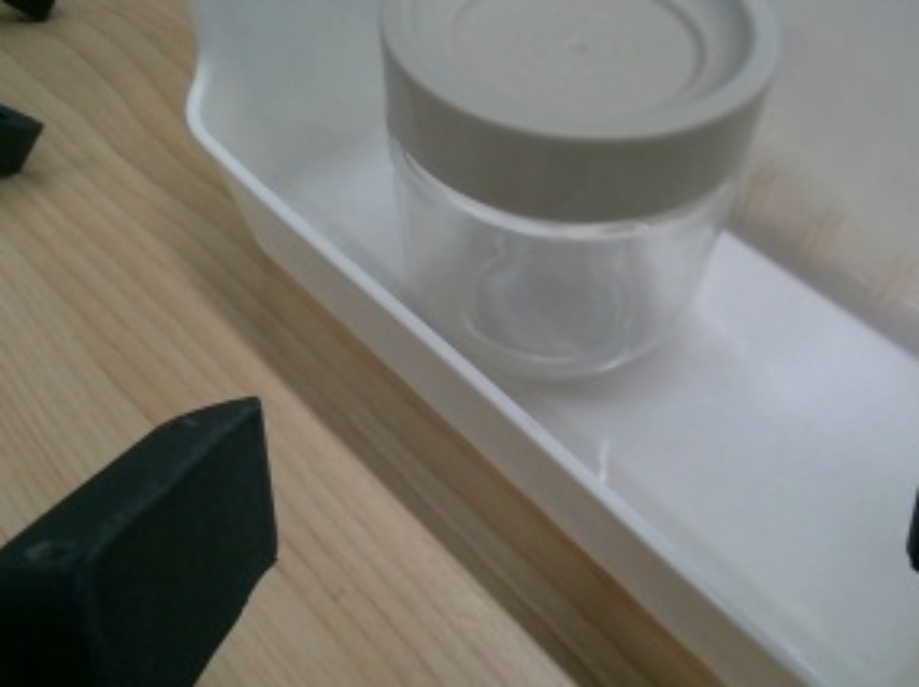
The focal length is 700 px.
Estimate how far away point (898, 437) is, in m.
0.191
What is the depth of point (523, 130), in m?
0.117
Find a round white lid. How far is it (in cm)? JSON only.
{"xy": [572, 104], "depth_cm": 13.0}
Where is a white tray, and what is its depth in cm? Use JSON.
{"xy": [720, 462], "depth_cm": 18.5}
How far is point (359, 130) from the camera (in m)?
0.234
